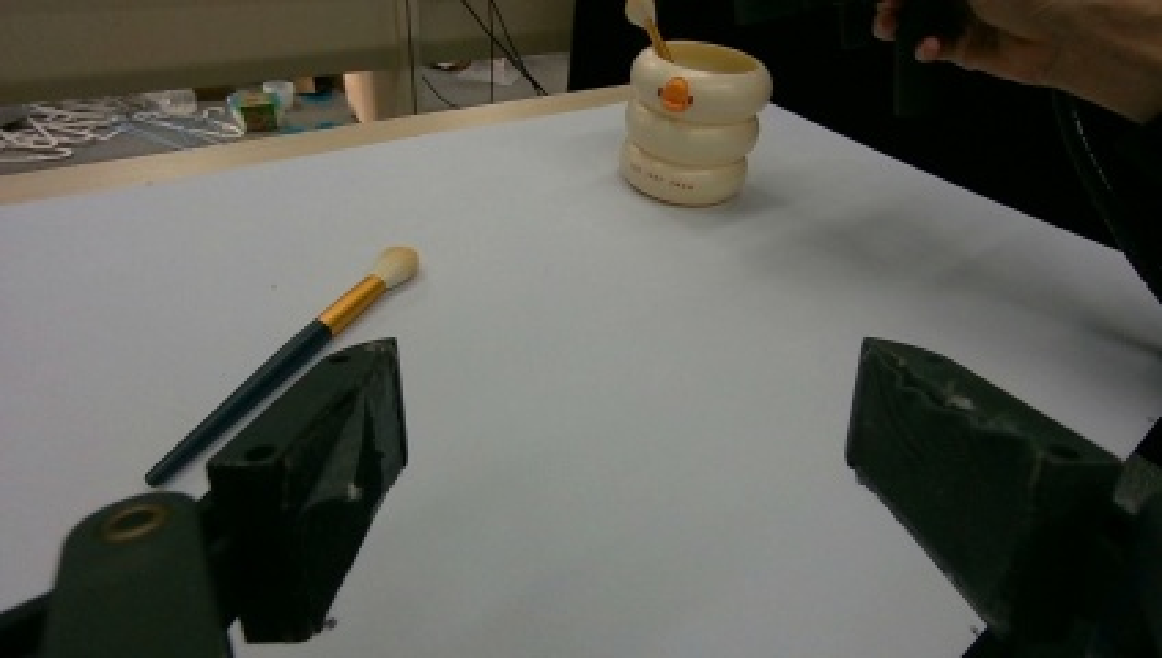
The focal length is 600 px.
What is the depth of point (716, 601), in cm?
22.1
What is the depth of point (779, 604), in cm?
22.3
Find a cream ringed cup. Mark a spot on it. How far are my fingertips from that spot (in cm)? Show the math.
Where the fingertips would meet: at (631, 368), depth ≈ 11.4 cm
Cream ringed cup: at (694, 132), depth ≈ 41.9 cm
Forward = object depth - fingertip depth = 41.9 - 11.4 = 30.5 cm
Right of the fingertips ≈ 7.1 cm
Down from the fingertips ≈ -14.6 cm
Straight-line distance = √(forward² + right² + down²) = √(30.5² + 7.1² + (-14.6)²) = 34.6 cm
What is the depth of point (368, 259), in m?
0.37
